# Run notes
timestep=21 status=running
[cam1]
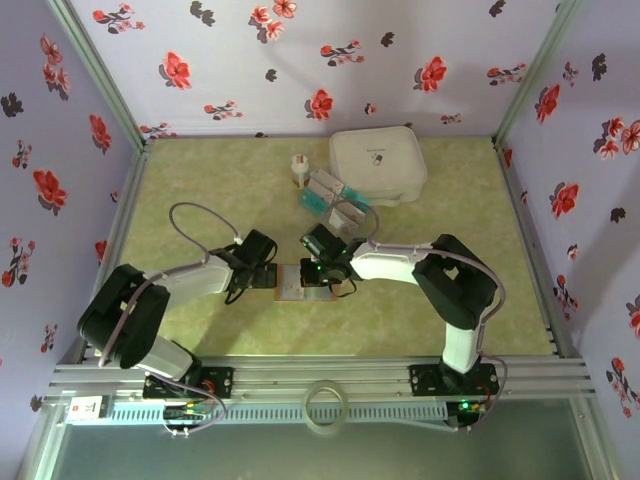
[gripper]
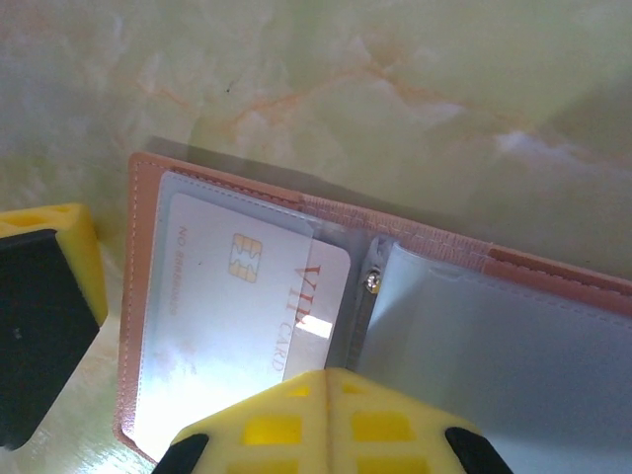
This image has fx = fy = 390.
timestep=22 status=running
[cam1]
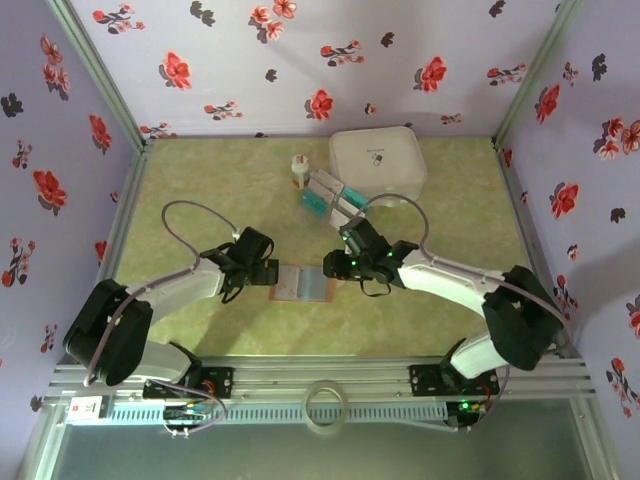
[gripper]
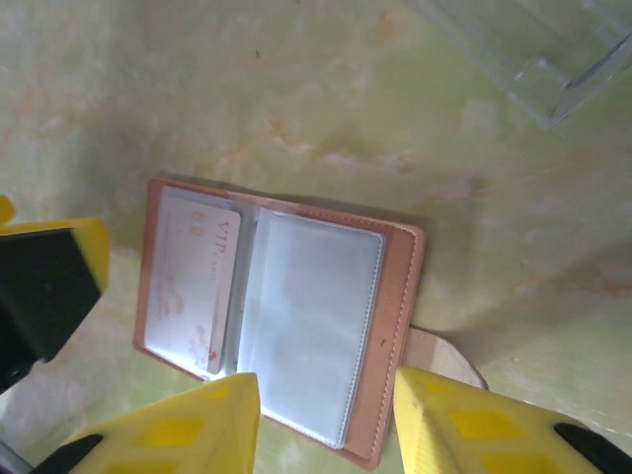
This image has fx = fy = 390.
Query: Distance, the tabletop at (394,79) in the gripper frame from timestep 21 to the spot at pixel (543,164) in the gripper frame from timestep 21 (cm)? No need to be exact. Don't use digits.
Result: Four centimetres.
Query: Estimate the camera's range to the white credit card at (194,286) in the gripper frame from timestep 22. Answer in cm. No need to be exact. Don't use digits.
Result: Twenty-one centimetres.
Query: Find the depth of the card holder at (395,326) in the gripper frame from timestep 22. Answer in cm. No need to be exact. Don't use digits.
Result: Sixteen centimetres.
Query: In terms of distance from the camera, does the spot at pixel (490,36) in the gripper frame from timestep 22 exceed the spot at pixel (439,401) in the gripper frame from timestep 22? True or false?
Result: True.
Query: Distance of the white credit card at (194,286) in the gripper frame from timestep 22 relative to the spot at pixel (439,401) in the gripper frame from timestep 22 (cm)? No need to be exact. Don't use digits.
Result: Seventeen centimetres.
